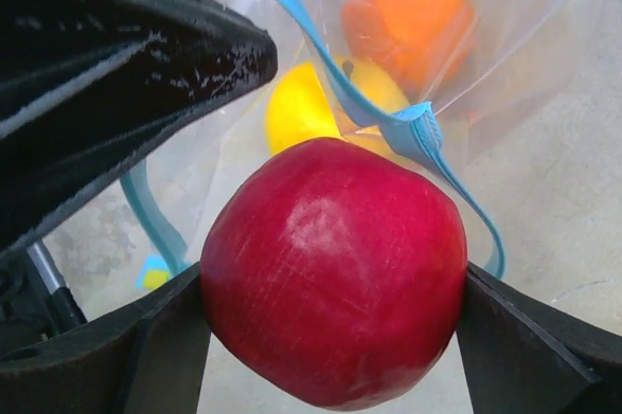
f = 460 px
**Question:** Quick check: the red apple wider than 100 millimetres? Write 1 for yes and 0 for no.
**Answer:** 0

**Question:** Looking at this photo, is the red apple or the plump yellow toy lemon farther from where the picture was taken?
**Answer:** plump yellow toy lemon

